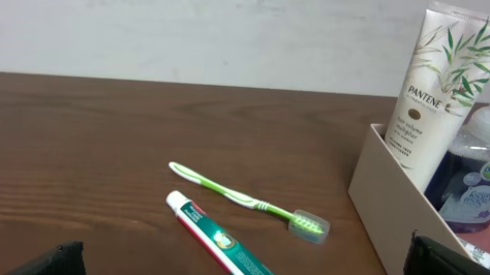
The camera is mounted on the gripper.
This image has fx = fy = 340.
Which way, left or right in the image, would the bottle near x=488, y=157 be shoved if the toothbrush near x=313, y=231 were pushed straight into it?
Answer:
Right
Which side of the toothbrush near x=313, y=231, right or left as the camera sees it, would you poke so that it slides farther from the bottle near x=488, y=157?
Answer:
Right
